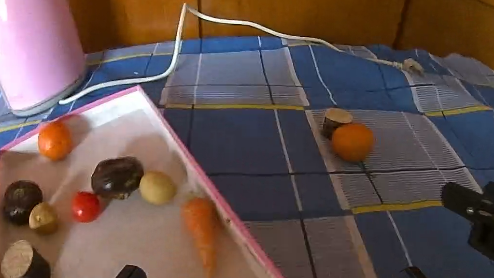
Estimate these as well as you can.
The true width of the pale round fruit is 3.0 cm.
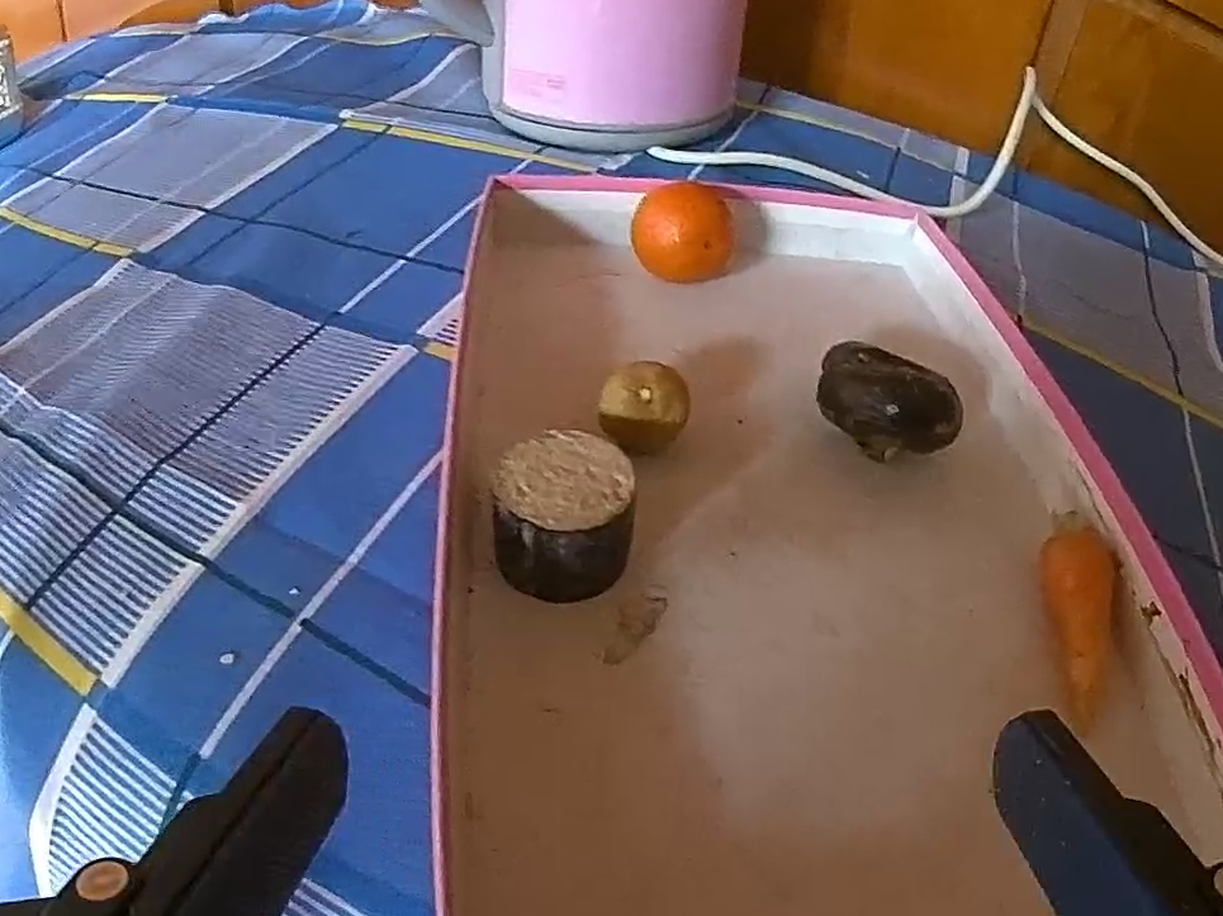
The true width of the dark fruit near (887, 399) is 4.6 cm.
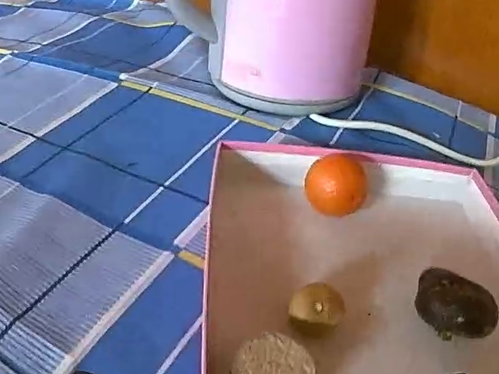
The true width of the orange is 4.1 cm.
